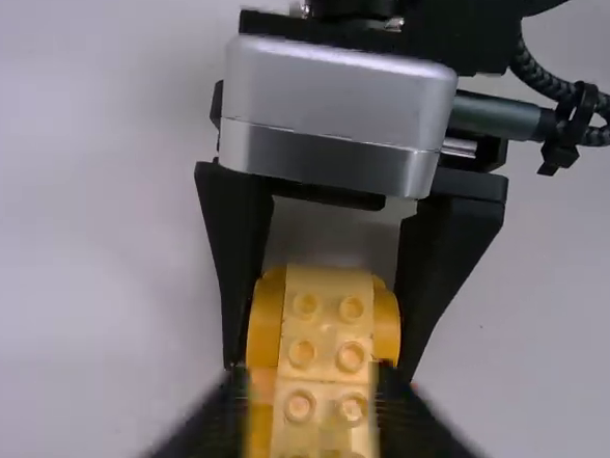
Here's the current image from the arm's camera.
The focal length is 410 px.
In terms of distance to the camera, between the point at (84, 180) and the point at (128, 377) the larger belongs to the point at (84, 180).
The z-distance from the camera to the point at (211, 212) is 13.5 cm.
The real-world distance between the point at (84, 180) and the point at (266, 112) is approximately 14.2 cm.
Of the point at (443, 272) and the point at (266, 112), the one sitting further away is the point at (443, 272).
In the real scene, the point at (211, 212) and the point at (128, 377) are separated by 8.0 cm, point to point.
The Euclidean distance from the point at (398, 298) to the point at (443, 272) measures 2.6 cm.
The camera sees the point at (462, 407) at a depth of 16.7 cm.
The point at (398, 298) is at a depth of 15.6 cm.
